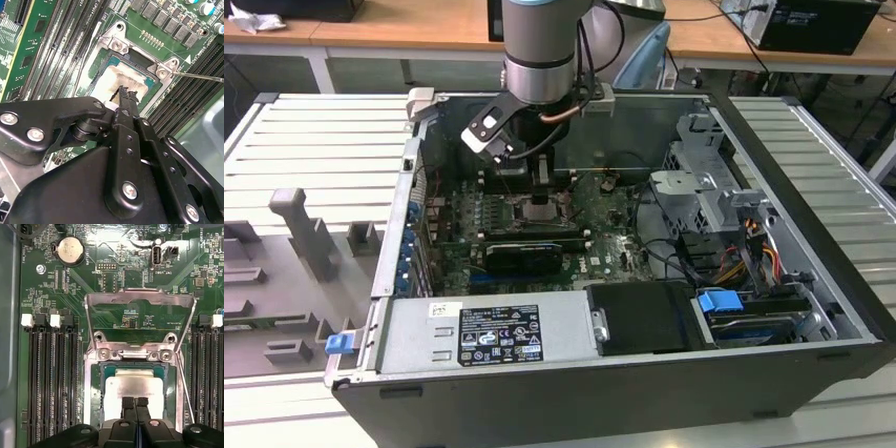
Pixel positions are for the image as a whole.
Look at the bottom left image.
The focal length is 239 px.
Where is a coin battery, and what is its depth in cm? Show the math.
Location: (70, 250)
Edges: (64, 237), (73, 266)
Size in the image = √((73 − 64)² + (266 − 237)²) = 30 px
True size ≈ 2.3 cm
Depth = focal length × true size ÷ size in the image = 239 × 2.3 ÷ 30 = 18.3 cm
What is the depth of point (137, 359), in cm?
18.0
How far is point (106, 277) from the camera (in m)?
0.185
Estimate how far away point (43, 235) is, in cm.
18.6
